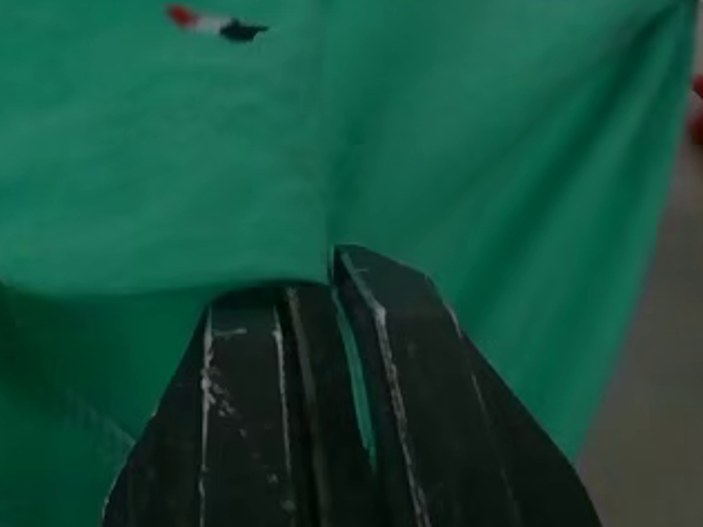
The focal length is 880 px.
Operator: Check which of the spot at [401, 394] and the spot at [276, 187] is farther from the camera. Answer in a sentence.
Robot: The farther one is the spot at [276, 187].
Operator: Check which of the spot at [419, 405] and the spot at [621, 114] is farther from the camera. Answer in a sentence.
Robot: The farther one is the spot at [621, 114].
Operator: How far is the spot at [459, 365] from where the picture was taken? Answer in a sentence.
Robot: That's 2.8 inches.
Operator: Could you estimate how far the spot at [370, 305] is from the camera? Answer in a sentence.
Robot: It's 3.1 inches away.
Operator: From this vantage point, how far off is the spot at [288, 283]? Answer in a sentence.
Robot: The depth is 3.3 inches.
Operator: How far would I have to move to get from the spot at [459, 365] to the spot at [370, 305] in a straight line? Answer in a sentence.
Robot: It's about 0.4 inches.
